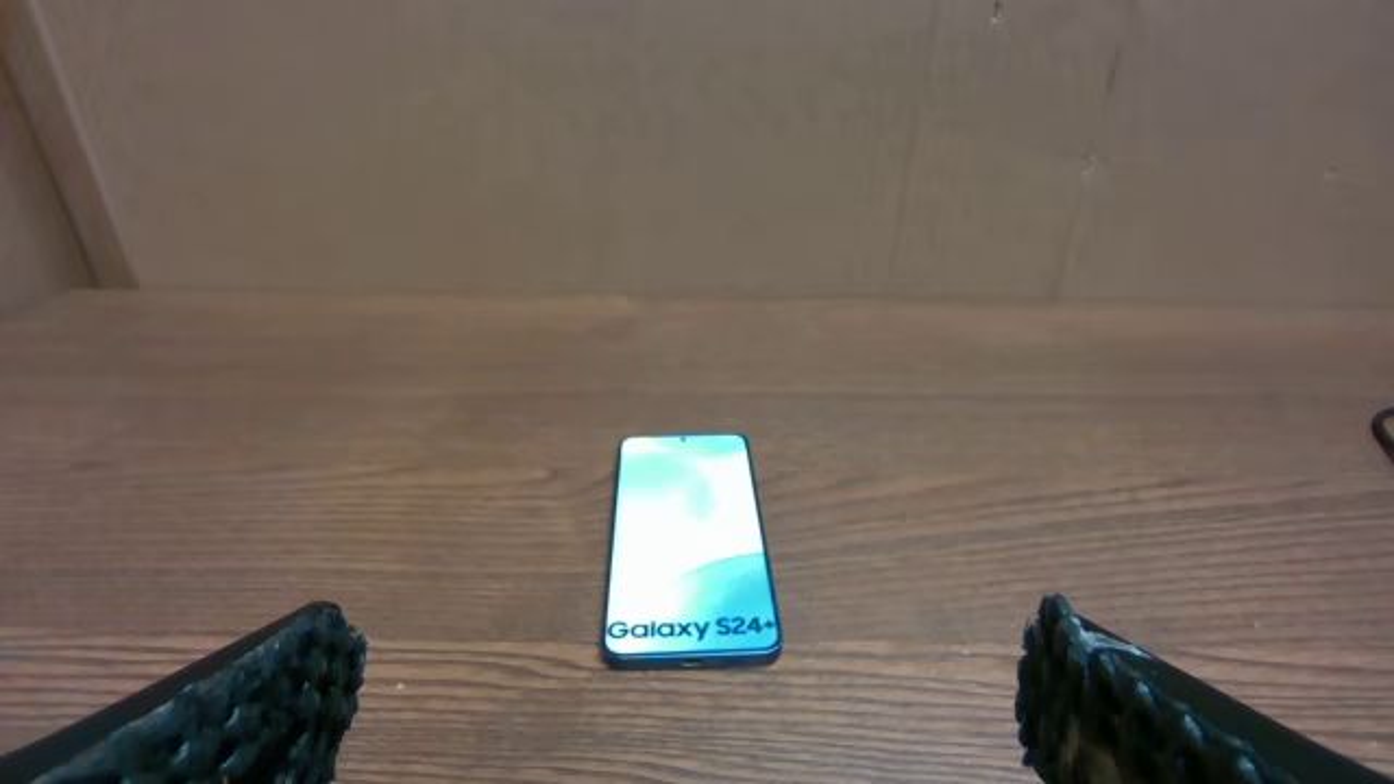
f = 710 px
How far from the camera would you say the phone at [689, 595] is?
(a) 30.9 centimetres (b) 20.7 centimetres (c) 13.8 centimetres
(a) 30.9 centimetres
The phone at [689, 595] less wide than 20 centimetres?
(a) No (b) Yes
(b) Yes
